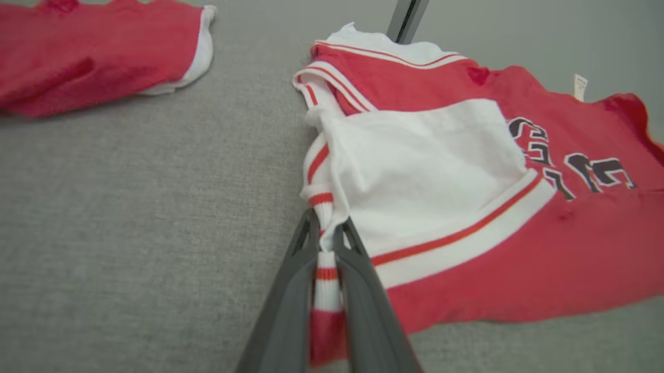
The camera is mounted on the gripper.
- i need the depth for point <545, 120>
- roughly 227 millimeters
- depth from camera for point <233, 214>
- roughly 116 millimeters
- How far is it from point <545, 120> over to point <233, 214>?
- roughly 275 millimeters
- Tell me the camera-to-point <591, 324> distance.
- roughly 127 millimeters
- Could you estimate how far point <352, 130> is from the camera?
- roughly 139 millimeters
